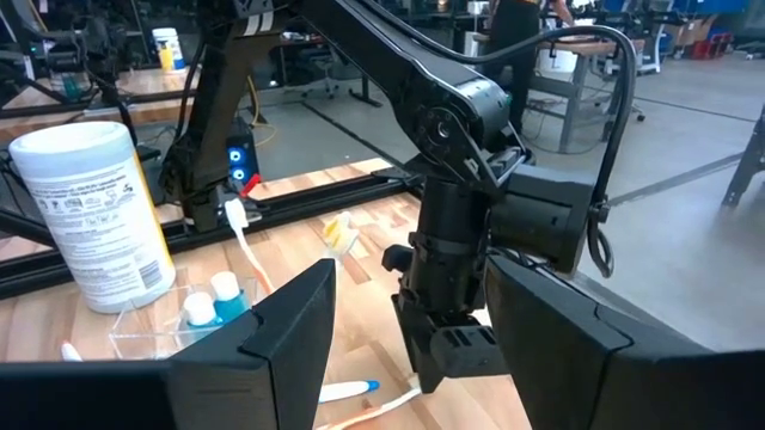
[INFO] the white canister at (x=78, y=165) left-right relation to gripper: Left.
[INFO] fingertip approach distance the white canister at (x=78, y=165): 28.7 centimetres.
